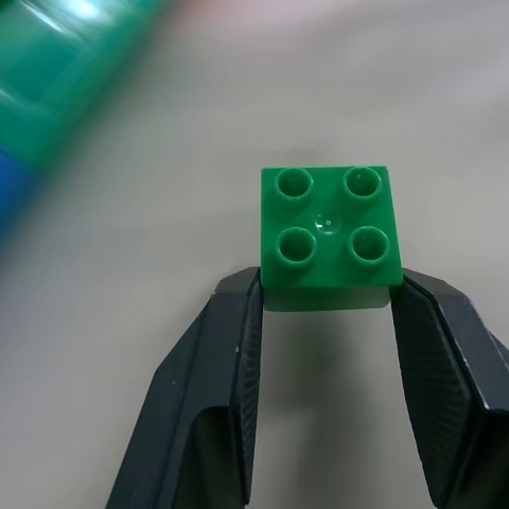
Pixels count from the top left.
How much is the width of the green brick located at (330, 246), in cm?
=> 3.0 centimeters
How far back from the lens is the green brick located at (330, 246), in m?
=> 0.094 meters
